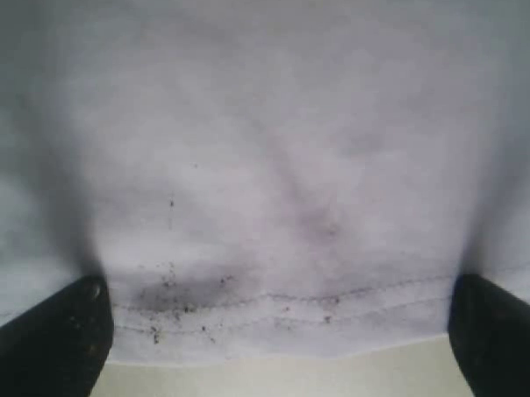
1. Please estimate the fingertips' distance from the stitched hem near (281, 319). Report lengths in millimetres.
6 mm.
